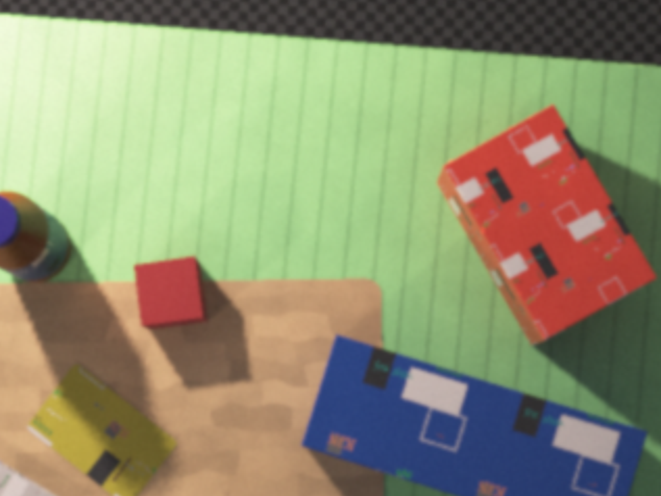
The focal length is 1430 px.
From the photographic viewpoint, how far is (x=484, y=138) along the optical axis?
37.33 inches

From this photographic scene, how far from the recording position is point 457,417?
85.5cm

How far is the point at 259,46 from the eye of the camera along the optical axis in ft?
3.14

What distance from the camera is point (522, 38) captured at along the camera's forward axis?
1623mm

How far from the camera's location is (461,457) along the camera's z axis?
33.54 inches

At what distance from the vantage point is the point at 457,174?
88.2cm

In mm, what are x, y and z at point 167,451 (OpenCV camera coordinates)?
(-105, 132, 922)

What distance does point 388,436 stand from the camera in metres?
0.85

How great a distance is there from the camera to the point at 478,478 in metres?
0.85

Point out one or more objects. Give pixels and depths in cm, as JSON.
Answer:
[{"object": "box", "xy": [474, 440], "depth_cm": 85.3}, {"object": "card", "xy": [101, 434], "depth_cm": 92.3}]
